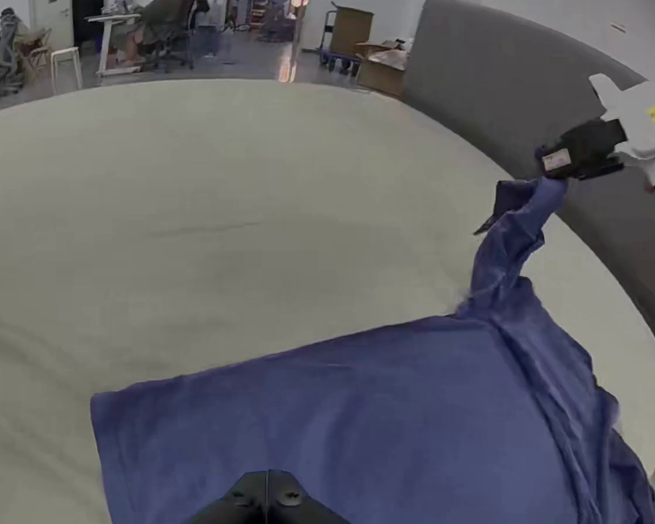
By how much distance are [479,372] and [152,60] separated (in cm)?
460.0

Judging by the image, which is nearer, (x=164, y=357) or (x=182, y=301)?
(x=164, y=357)

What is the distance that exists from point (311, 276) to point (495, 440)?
10.08 inches

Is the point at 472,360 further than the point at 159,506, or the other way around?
the point at 472,360

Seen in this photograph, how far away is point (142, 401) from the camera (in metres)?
0.208

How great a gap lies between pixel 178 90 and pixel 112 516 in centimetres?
106.2

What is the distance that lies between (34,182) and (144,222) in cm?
26.0

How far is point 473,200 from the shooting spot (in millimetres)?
687

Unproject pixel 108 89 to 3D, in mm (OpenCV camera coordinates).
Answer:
(-664, -608, 855)

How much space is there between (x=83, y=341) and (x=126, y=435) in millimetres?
103

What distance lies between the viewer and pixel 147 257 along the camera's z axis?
329 mm

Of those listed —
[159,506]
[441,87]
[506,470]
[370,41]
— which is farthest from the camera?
[370,41]

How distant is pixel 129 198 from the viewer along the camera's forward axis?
1.325ft

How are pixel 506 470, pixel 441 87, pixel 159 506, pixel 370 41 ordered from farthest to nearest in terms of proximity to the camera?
1. pixel 370 41
2. pixel 441 87
3. pixel 506 470
4. pixel 159 506

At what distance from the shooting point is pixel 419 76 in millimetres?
1242

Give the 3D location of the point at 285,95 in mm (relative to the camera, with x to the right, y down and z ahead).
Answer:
(-111, -535, 992)

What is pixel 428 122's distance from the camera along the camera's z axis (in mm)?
1169

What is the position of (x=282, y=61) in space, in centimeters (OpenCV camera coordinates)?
(-58.2, -337.7, 499.8)

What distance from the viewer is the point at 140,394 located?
212mm

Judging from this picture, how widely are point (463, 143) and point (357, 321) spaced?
996 millimetres

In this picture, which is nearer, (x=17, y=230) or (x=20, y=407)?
(x=20, y=407)

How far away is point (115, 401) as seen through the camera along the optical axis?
0.201 metres

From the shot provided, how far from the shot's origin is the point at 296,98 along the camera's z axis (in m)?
0.984
